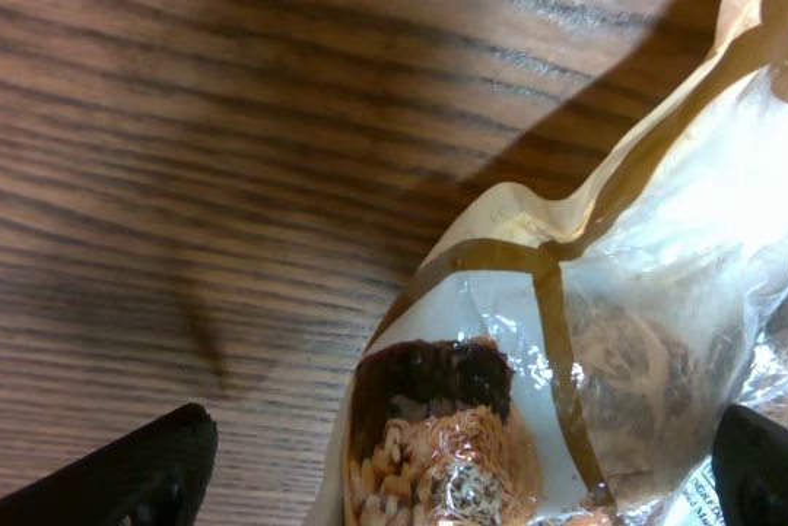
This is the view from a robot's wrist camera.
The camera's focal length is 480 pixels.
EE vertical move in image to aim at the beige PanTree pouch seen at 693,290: Up.
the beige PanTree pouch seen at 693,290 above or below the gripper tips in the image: Above.
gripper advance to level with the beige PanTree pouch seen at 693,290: 10 mm.
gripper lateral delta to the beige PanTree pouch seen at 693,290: Right: 47 mm.
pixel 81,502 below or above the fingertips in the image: Below.
